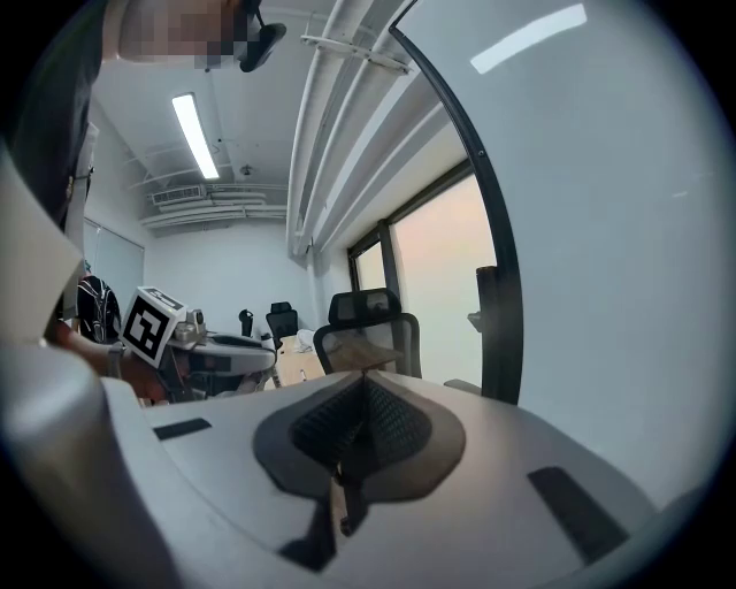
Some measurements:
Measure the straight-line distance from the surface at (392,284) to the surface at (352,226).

0.662 metres.

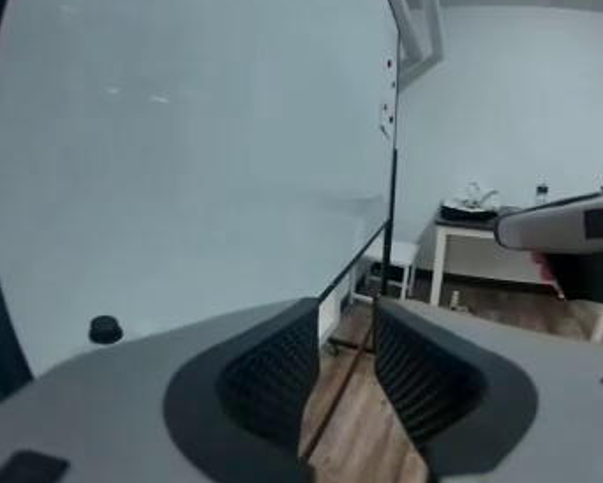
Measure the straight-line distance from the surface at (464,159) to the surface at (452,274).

1.069 metres.

